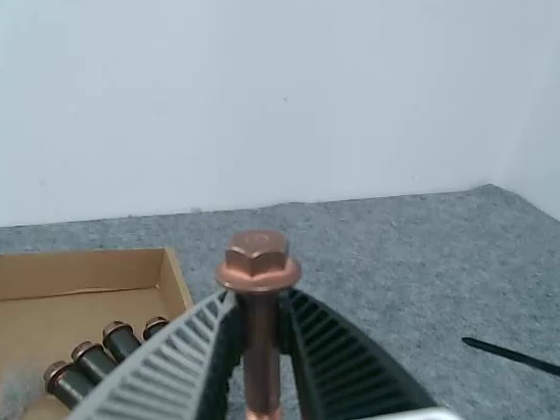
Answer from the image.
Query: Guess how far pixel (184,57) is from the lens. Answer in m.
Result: around 0.419 metres
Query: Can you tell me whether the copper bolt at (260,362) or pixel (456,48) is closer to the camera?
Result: the copper bolt at (260,362)
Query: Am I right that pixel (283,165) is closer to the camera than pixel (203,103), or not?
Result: no
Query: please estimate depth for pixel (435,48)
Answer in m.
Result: around 0.562 metres
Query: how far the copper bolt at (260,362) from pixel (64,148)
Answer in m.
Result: around 0.354 metres
